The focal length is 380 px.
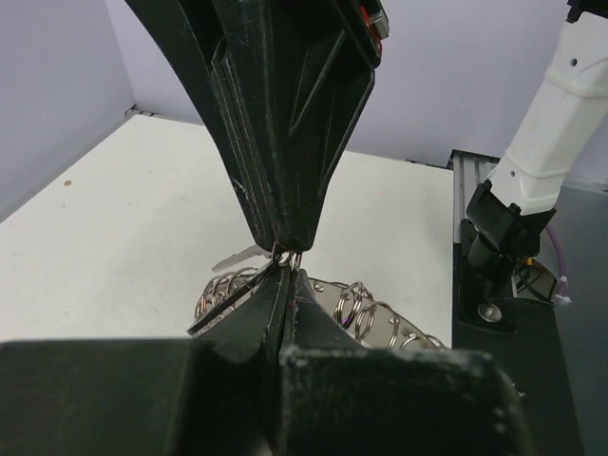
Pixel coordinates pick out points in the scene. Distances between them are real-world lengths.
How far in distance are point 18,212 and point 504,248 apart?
0.73 meters

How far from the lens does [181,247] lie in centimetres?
56.2

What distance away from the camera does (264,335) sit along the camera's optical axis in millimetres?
78

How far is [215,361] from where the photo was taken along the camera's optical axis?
0.129 ft

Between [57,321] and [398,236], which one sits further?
[398,236]

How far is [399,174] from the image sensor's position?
0.70 m

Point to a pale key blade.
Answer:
(238, 257)

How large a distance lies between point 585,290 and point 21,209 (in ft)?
2.88

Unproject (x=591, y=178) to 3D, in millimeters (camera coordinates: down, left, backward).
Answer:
(-101, -541, -690)

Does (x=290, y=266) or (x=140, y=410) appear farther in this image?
(x=290, y=266)

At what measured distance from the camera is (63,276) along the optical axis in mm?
519

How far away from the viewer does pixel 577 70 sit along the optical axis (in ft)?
1.06

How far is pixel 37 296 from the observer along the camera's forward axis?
495 millimetres

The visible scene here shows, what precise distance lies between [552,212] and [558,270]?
173 mm

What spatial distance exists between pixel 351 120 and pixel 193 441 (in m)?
0.12

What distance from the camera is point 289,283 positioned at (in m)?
0.12

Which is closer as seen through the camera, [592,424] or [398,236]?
[592,424]

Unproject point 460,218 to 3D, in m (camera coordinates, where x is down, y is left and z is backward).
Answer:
(-0.024, -0.264, -0.621)
